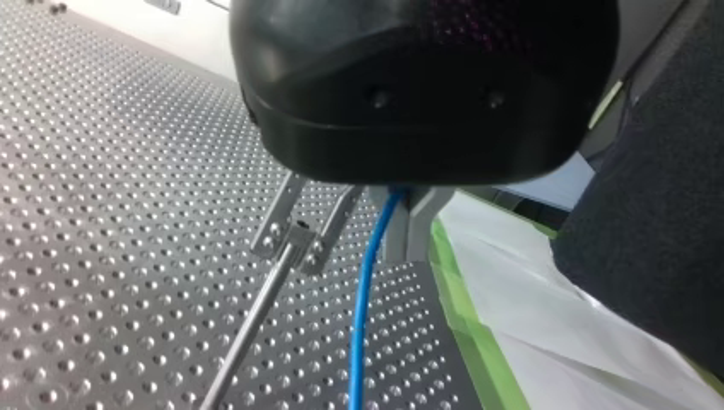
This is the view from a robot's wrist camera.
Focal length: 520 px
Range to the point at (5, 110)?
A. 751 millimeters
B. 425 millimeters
B. 425 millimeters
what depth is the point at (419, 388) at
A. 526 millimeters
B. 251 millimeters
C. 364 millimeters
C. 364 millimeters
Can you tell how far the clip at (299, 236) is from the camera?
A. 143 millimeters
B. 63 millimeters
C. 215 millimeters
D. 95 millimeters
C. 215 millimeters
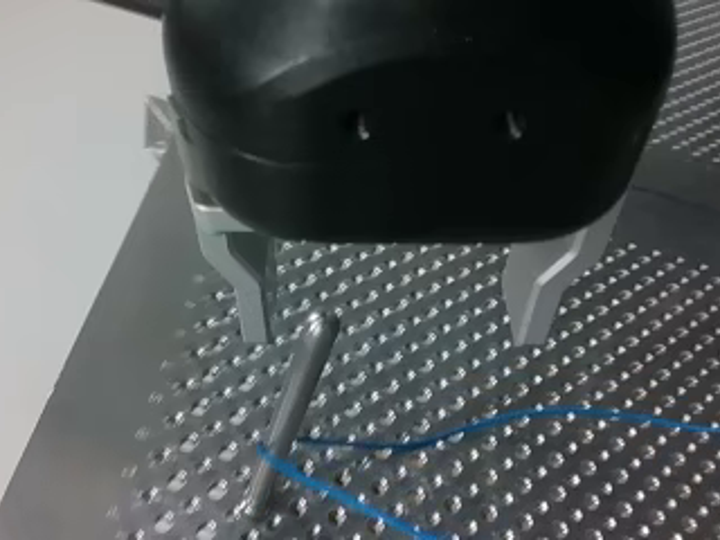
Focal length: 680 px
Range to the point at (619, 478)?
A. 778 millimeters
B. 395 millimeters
B. 395 millimeters
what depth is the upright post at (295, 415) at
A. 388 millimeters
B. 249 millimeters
B. 249 millimeters
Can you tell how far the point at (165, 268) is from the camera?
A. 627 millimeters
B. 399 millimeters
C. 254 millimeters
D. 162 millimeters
B. 399 millimeters
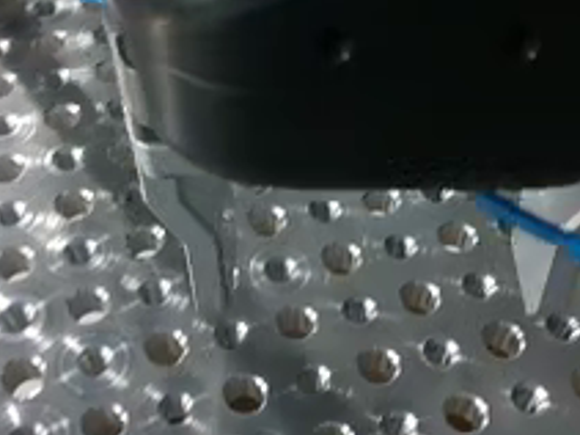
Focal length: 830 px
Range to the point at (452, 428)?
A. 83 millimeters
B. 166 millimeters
B. 166 millimeters
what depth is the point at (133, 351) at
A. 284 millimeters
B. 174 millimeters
B. 174 millimeters
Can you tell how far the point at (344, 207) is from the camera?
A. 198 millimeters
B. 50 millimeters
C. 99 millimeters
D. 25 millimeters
A. 198 millimeters
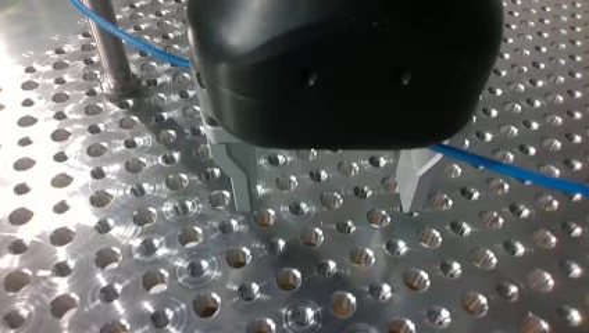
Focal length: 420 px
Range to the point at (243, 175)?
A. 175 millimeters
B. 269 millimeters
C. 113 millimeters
A. 175 millimeters
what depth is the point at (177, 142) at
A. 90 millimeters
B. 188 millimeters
B. 188 millimeters
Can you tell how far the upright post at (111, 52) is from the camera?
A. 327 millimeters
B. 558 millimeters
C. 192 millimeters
C. 192 millimeters
